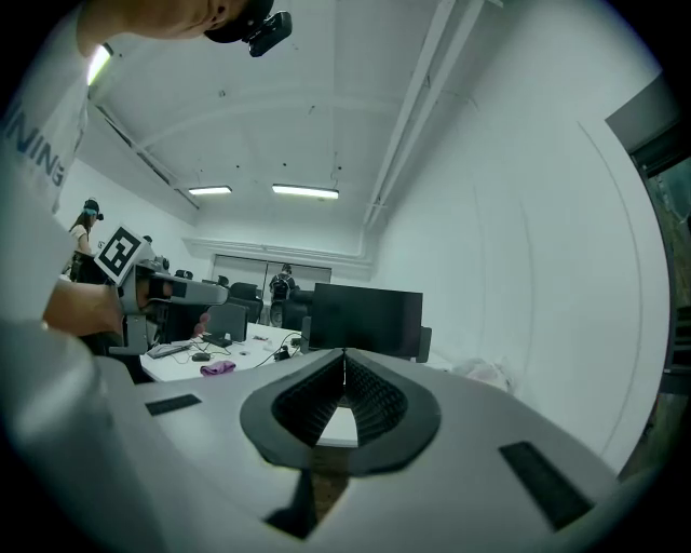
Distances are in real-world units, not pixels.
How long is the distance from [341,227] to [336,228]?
0.453 feet

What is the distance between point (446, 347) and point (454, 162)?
157.1cm

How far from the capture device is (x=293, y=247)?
3.850 m

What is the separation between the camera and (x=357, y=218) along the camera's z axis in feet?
13.233

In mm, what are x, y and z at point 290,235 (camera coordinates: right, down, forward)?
(-1372, -944, 3978)

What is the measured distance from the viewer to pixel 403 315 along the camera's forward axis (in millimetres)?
867

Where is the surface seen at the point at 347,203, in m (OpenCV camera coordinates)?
(0.047, -1.686, 3.780)

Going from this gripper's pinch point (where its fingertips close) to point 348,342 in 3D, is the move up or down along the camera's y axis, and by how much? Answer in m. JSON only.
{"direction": "down", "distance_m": 0.318}

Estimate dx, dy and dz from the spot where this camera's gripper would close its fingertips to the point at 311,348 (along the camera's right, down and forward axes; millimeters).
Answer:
(-172, 346, 708)

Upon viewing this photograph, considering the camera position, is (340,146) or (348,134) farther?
(340,146)

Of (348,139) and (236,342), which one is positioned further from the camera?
(348,139)

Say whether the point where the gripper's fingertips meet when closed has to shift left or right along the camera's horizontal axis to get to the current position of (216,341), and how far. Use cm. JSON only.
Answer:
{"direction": "left", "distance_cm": 79.1}

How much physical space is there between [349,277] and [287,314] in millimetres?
2327

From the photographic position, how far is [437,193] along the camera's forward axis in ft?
4.730

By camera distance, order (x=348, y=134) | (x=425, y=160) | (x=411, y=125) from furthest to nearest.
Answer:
(x=348, y=134), (x=425, y=160), (x=411, y=125)

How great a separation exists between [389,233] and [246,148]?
324.4 cm

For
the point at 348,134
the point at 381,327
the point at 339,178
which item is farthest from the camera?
the point at 339,178

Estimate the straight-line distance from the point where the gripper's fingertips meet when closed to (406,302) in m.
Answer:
0.858

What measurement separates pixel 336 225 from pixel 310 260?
43.49 inches

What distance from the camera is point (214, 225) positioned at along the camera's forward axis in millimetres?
4043

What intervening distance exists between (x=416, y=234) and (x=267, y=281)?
3904 mm

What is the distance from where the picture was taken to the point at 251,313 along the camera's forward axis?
5.343ft

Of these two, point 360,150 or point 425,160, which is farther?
point 360,150

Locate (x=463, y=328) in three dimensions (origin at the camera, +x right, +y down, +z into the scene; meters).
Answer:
(0.809, 0.380, 0.944)

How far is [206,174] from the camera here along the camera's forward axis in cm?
291.4

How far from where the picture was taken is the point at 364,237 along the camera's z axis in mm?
3777

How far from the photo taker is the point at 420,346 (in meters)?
0.944
